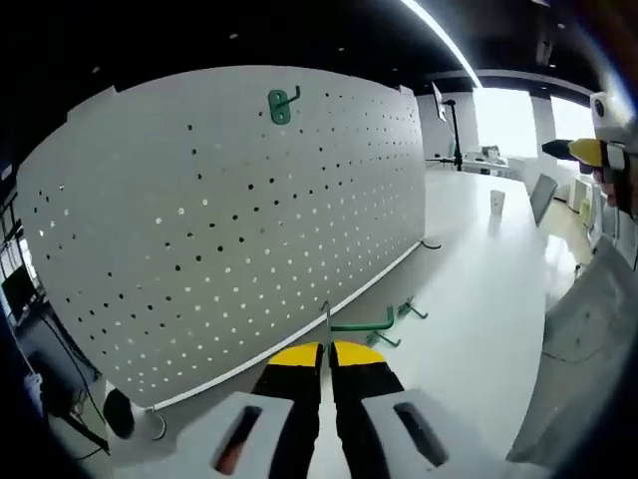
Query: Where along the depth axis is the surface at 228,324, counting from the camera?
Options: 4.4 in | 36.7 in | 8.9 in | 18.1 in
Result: 8.9 in
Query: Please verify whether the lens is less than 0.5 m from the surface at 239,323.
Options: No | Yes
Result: Yes
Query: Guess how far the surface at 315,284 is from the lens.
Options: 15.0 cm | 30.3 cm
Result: 30.3 cm
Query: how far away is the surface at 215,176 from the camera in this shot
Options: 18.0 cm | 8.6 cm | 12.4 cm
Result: 18.0 cm
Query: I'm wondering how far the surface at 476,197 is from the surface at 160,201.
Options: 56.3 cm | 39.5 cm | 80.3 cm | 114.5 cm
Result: 114.5 cm
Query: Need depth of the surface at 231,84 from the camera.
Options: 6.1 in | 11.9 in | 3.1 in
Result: 6.1 in
